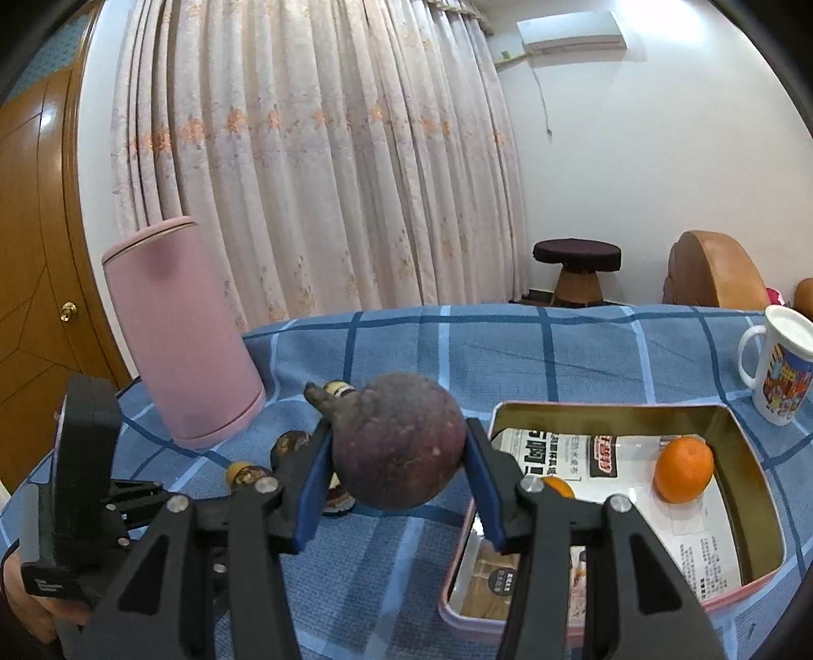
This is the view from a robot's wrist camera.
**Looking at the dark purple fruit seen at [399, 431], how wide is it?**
4.4 cm

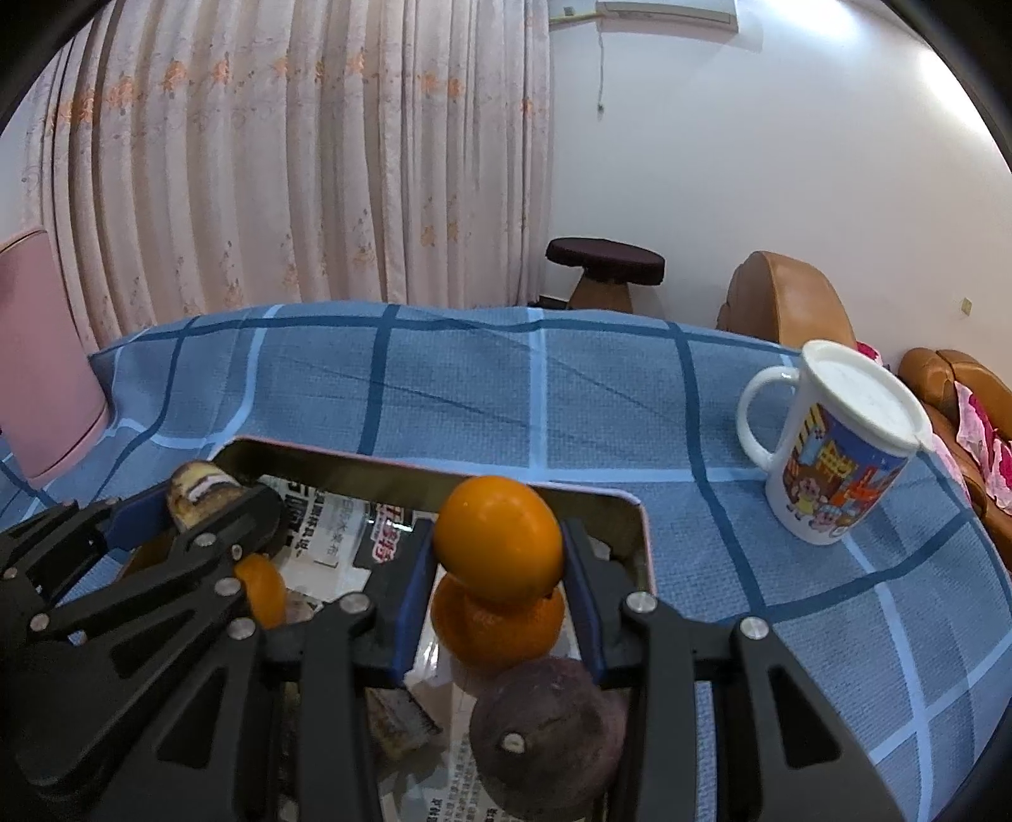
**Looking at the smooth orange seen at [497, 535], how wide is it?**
3.6 cm

